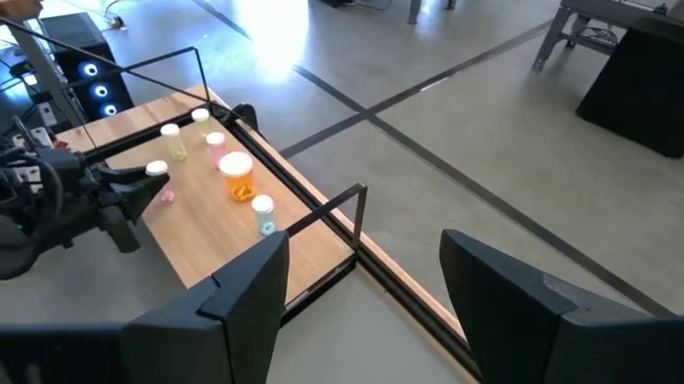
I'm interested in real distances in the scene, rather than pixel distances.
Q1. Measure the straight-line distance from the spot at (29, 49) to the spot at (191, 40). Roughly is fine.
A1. Roughly 1.89 meters.

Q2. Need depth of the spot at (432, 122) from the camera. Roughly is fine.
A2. Roughly 2.14 meters.

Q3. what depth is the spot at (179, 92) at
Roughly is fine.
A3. Roughly 0.80 meters.

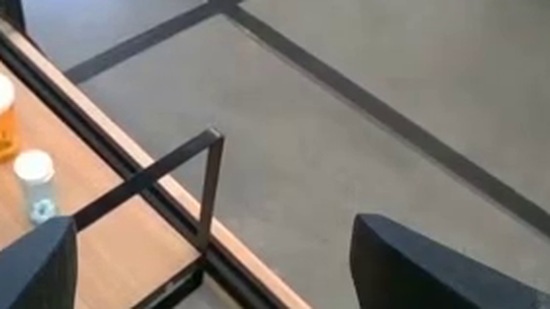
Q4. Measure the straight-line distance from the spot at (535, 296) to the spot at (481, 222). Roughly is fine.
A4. Roughly 1.68 meters.

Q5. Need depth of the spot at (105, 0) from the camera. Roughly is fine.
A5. Roughly 2.08 meters.

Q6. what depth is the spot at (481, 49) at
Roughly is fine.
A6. Roughly 2.18 meters.

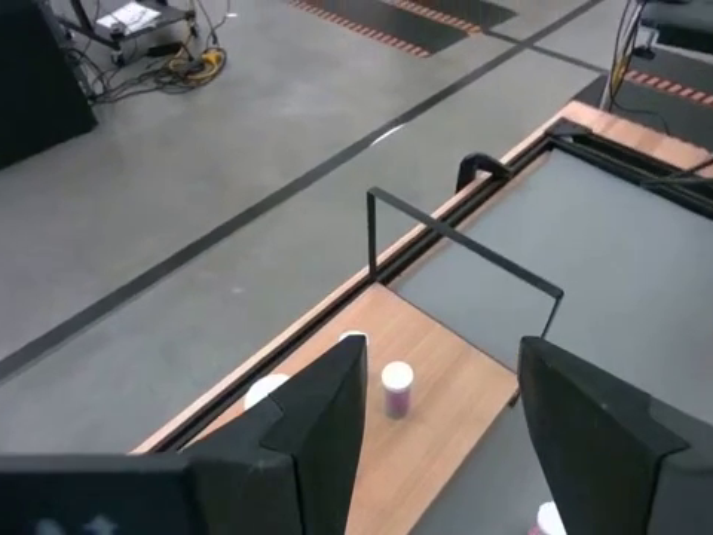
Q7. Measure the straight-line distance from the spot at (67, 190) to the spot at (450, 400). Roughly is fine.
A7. Roughly 2.19 meters.

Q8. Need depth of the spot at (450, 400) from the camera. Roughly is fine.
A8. Roughly 0.46 meters.

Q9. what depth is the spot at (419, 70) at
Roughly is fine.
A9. Roughly 2.66 meters.

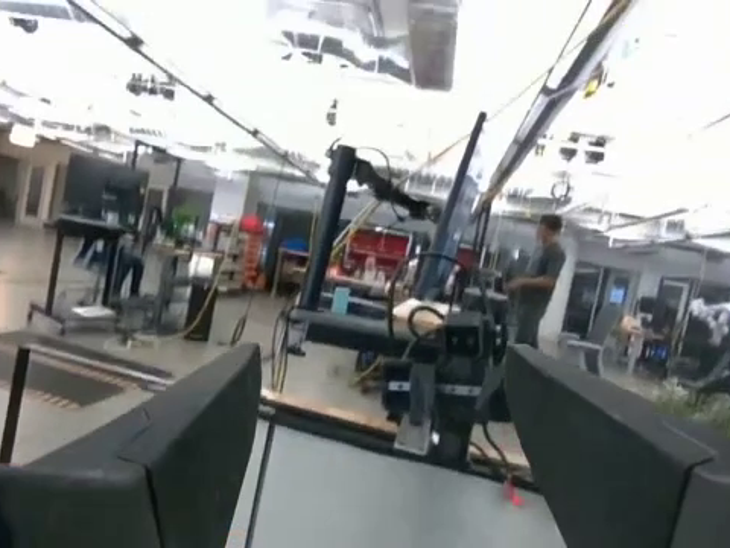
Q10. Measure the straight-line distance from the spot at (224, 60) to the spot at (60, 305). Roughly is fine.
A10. Roughly 2.06 meters.

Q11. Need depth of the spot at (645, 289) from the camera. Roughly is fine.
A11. Roughly 3.42 meters.

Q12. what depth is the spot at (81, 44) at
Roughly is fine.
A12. Roughly 3.59 meters.

